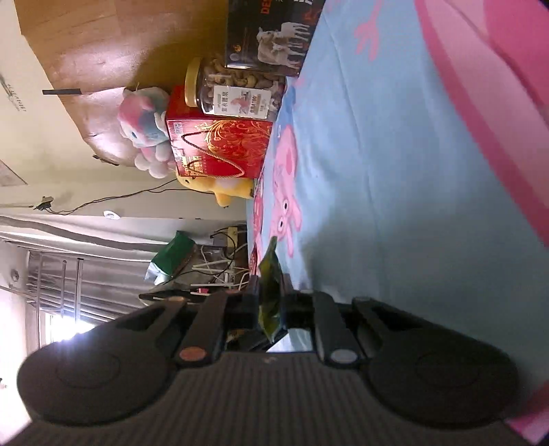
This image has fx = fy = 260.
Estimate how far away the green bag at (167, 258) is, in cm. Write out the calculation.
Actual span ≈ 11.6 cm
Edges: (159, 250), (181, 270)
Span in pixels = √((181 - 159)² + (270 - 250)²) = 30 px
Depth = focal length × actual span / span in pixels = 260 × 11.6 / 30 = 100.5 cm
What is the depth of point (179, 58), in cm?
41.2
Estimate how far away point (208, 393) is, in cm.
4.3
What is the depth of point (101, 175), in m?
0.827
